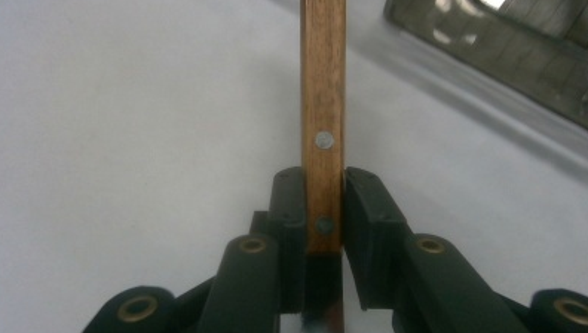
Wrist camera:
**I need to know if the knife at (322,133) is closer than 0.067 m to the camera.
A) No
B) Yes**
A)

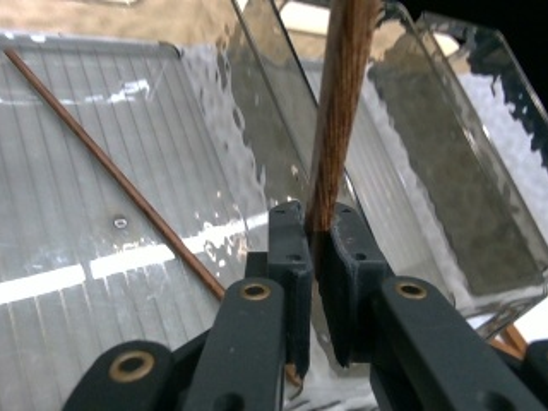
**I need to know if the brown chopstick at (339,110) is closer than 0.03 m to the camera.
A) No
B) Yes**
A)

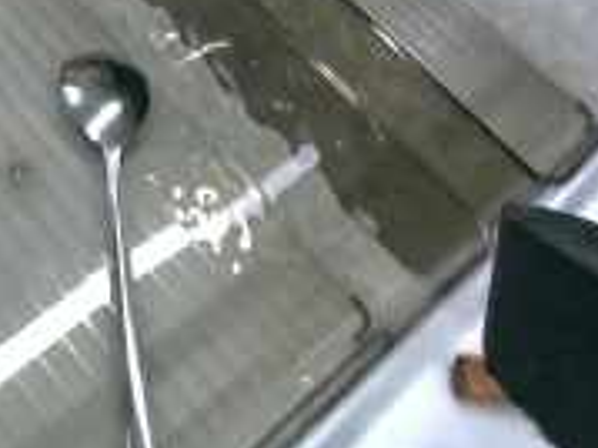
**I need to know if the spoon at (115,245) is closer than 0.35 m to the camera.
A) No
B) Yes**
B)

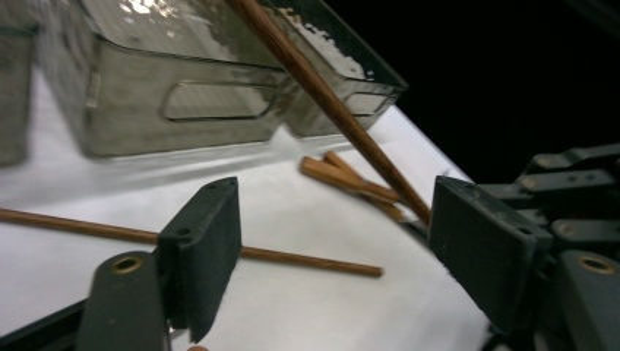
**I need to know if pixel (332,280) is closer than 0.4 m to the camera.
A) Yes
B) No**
A)

